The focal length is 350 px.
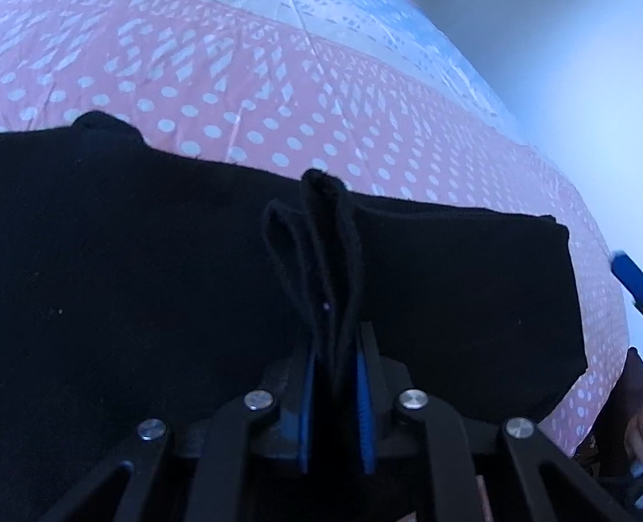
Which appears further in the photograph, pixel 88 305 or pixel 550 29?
pixel 550 29

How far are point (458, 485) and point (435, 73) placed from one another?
58.8 cm

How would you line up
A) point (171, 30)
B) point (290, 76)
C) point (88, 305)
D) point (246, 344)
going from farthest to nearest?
1. point (290, 76)
2. point (171, 30)
3. point (246, 344)
4. point (88, 305)

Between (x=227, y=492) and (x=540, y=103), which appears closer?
(x=227, y=492)

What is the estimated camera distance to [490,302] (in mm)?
183

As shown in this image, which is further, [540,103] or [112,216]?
[540,103]

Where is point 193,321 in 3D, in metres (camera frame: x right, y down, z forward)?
(-0.042, 0.020, 0.107)

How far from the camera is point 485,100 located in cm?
62.0

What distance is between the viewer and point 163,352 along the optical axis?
9.8cm

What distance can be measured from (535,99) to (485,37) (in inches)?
22.17

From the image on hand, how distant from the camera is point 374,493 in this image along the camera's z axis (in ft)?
0.352

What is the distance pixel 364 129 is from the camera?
24.6cm

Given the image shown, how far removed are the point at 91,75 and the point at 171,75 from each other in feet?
0.165

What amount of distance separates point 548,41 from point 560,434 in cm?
196.1

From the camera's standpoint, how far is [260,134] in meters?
0.186

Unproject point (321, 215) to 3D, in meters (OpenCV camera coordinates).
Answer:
(0.000, -0.015, 0.116)

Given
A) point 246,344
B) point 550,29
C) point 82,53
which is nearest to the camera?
point 246,344

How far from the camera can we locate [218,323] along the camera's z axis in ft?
0.365

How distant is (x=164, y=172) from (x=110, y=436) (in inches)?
3.64

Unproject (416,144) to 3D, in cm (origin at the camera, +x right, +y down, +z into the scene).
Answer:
(8.0, -9.8, 27.6)

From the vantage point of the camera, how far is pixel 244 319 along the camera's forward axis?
115 mm

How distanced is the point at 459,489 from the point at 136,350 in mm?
93

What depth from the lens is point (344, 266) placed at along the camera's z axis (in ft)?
0.366
